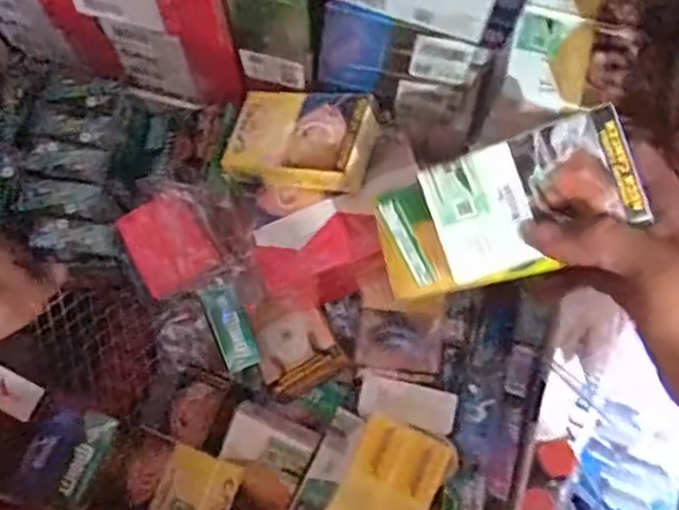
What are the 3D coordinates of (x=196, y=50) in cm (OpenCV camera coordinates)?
(-9.1, -13.0, 42.3)

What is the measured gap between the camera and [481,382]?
406 millimetres

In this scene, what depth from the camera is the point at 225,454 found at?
422 millimetres

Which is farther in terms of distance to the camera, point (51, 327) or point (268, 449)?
point (51, 327)

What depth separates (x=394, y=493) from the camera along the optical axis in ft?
1.183

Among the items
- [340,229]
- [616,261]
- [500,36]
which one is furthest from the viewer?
[340,229]

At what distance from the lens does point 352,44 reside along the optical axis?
37.4 cm

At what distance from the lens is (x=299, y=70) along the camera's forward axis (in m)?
0.421

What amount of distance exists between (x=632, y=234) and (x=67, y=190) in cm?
33.6

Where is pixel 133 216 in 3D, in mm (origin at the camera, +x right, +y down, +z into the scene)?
(-130, -24, 417)

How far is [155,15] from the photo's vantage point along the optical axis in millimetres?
374

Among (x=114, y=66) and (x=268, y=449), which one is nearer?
(x=268, y=449)

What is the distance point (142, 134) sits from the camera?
501 mm

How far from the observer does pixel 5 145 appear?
43.1 centimetres

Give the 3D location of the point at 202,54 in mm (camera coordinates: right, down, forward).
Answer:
(-88, -128, 426)

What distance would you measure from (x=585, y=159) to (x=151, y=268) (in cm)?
24.9

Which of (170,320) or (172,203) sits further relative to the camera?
(170,320)

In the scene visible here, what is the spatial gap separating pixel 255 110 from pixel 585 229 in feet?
0.750

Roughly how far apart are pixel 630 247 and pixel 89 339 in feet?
1.304

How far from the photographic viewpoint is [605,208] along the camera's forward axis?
29.7 cm

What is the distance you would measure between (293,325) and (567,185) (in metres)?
0.208

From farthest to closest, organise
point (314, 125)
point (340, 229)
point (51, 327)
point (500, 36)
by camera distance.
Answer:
point (51, 327) > point (340, 229) > point (314, 125) > point (500, 36)

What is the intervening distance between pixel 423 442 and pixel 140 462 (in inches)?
7.53
